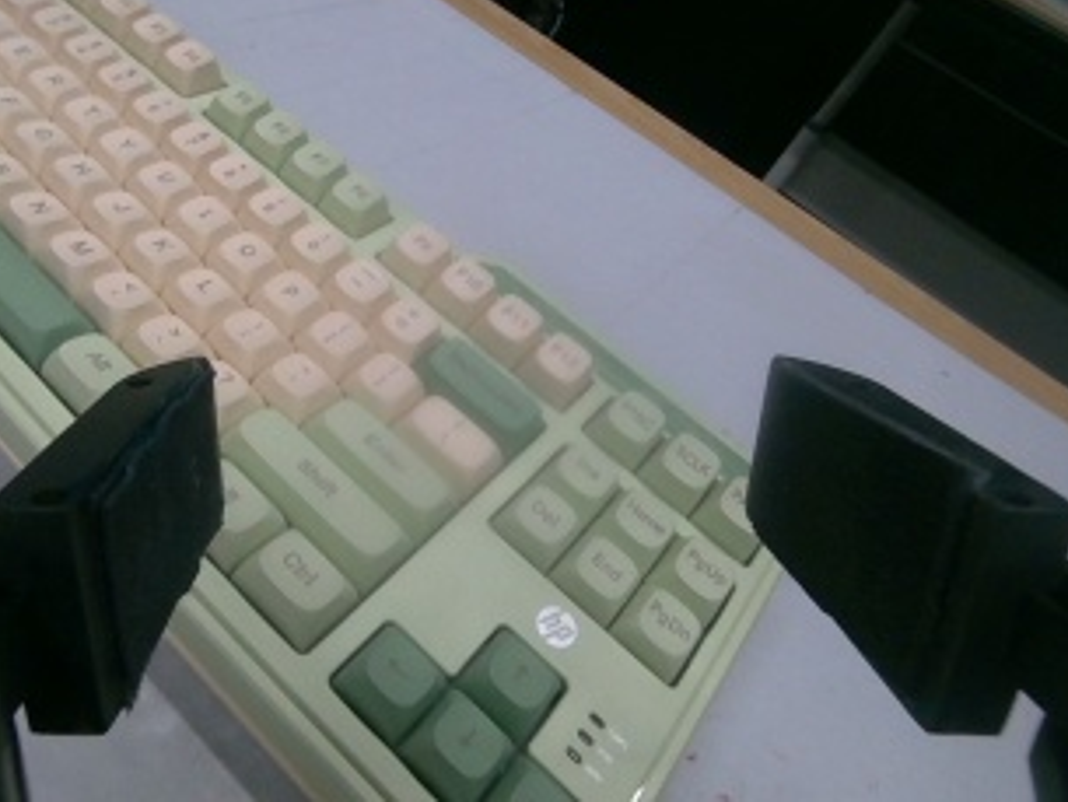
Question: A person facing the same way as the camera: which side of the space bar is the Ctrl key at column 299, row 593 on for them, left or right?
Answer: right

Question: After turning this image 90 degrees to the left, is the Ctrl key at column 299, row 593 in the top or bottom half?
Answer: bottom

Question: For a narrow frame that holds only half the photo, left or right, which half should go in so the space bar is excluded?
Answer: right

